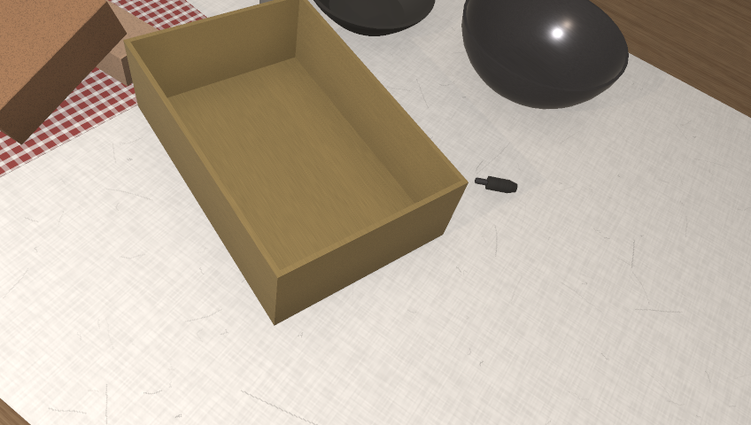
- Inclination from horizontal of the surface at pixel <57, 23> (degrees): 17
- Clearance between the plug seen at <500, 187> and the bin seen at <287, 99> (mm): 56
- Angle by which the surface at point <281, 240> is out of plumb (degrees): 90
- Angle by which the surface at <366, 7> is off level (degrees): 0
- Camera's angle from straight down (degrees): 36
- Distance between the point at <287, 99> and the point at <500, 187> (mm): 205
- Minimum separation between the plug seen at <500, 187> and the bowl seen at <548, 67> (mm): 80
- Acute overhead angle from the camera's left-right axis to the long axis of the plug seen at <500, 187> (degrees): 6
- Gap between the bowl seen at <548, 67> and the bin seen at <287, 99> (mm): 115
